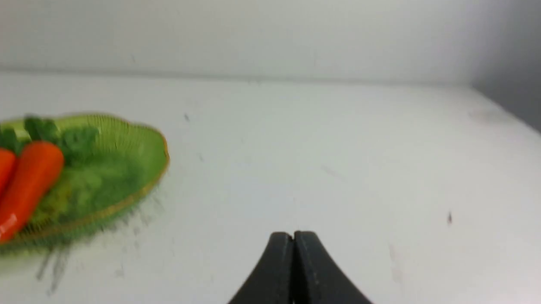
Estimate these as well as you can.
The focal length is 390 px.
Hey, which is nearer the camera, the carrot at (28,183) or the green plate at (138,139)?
The carrot.
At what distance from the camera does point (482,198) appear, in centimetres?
43.7 cm.
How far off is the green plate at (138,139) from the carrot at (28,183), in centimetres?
12.4 cm.
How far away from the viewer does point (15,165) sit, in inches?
16.3 in.
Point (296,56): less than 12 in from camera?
No.
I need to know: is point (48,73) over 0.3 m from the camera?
Yes.
